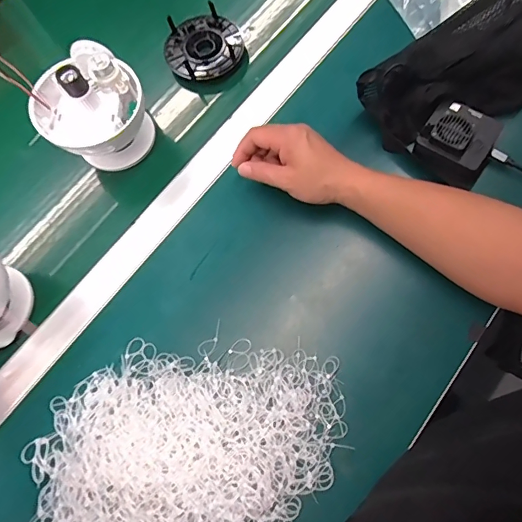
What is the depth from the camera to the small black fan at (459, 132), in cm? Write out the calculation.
Edges: (428, 118), (493, 150)
Real span across the line of sight ~ 8.0 cm
Apparent span = sqrt((493 - 428)**2 + (150 - 118)**2) = 72 px
Focal length ~ 440 px
Depth = focal length * real span / apparent span = 440 * 8.0 / 72 = 48.9 cm
